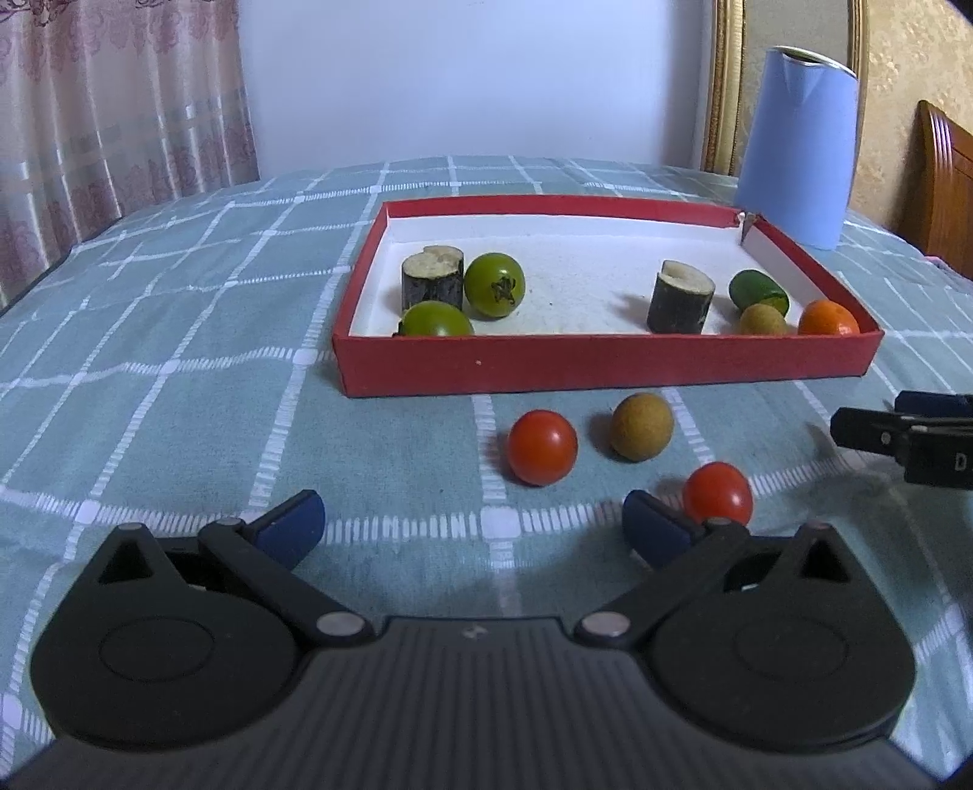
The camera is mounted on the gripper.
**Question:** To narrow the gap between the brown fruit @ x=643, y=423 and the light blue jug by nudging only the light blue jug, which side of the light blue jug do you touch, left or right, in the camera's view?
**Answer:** Right.

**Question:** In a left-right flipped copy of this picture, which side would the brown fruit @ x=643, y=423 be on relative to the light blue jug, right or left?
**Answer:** Right.

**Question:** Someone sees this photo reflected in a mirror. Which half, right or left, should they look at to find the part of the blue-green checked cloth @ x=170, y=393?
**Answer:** Right.

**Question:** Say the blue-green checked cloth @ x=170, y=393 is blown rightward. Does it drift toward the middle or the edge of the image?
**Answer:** The middle.

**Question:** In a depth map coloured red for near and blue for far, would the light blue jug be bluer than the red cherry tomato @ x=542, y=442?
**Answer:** Yes.

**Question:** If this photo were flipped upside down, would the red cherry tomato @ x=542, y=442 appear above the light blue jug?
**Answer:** Yes.

